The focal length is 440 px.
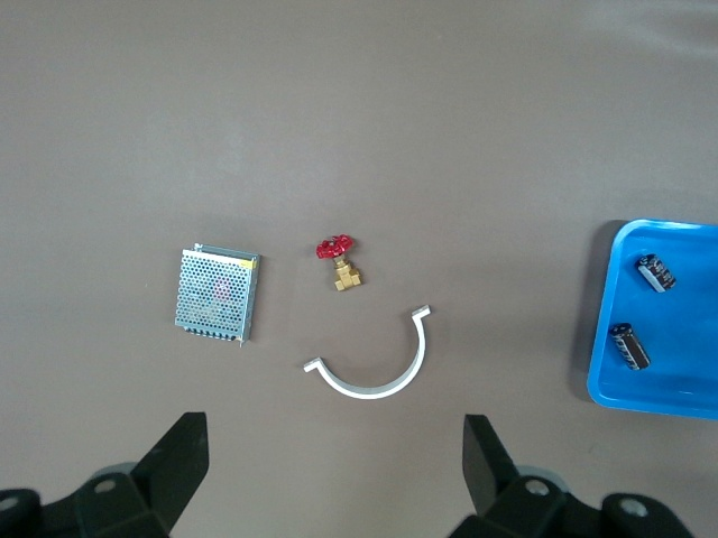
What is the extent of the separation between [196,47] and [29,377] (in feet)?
1.844

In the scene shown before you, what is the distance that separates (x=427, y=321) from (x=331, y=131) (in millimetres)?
301

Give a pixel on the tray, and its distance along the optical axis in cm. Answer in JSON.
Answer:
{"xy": [673, 392], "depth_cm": 62.1}

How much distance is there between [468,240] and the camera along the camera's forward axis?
0.612m

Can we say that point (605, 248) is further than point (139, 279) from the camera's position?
No

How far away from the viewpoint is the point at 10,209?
64.0 centimetres

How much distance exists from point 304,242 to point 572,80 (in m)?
0.426

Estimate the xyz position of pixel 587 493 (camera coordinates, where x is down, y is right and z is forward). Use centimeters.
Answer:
(33.4, 34.0, 65.3)

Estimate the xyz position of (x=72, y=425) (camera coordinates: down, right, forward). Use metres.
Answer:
(0.239, -0.458, 0.680)

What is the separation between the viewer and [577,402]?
63.5cm

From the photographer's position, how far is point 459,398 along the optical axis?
0.643m

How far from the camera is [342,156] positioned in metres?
0.606

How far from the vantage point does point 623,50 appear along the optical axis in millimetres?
570

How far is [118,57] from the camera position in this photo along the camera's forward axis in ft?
1.980

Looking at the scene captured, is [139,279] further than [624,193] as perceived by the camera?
Yes

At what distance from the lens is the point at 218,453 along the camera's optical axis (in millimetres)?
674

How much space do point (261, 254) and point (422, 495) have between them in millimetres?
441
